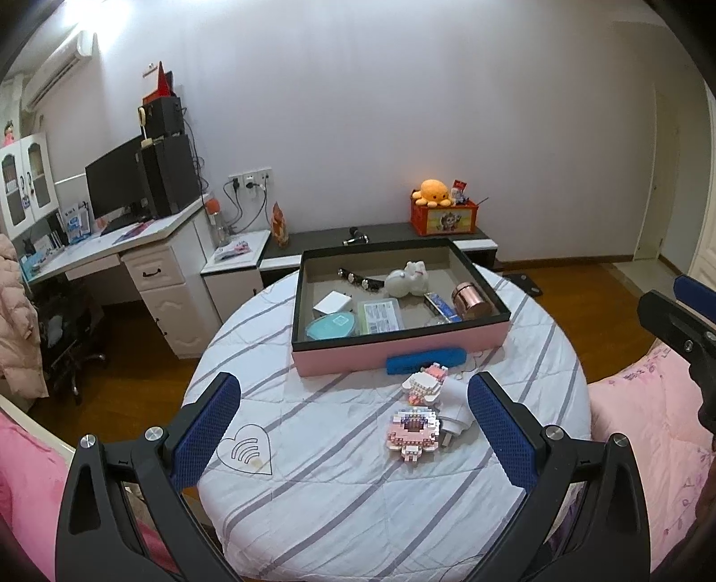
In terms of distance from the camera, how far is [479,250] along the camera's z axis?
1.234 meters

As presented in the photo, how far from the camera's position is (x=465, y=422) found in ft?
0.769

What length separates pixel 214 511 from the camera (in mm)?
185

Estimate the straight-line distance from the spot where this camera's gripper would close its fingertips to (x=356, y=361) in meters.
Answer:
0.198

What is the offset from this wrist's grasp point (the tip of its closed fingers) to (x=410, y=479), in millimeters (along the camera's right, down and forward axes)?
(57, 141, 84)

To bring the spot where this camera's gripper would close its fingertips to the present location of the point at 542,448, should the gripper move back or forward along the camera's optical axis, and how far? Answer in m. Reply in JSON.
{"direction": "back", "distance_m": 0.076}

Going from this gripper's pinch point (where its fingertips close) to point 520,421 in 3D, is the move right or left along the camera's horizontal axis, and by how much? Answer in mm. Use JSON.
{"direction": "right", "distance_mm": 53}

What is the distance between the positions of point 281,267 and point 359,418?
1017mm

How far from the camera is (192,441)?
0.066 metres

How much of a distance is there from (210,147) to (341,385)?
4.686 ft

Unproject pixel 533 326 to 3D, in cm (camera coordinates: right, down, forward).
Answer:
(28.2, 5.0, 35.7)

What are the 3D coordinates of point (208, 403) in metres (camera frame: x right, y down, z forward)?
(-0.049, 0.037, 0.080)

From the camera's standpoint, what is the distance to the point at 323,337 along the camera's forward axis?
13.23 inches

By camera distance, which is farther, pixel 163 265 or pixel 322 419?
pixel 163 265

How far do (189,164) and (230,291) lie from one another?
693mm

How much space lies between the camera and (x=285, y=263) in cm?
122.2

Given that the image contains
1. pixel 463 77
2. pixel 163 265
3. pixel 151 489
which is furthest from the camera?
pixel 463 77

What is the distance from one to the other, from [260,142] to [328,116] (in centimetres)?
36.9

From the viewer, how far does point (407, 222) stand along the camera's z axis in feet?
4.993

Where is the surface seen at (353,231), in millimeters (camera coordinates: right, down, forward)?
(12, -317, 1378)

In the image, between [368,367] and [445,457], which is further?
[368,367]

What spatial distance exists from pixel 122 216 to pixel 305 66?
131.8 centimetres

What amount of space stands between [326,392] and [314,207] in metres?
1.279

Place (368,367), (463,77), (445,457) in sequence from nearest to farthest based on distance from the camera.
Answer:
(445,457) < (368,367) < (463,77)

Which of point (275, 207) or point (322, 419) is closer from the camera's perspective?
point (322, 419)

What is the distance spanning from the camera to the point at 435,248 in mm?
502

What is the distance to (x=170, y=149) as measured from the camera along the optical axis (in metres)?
0.931
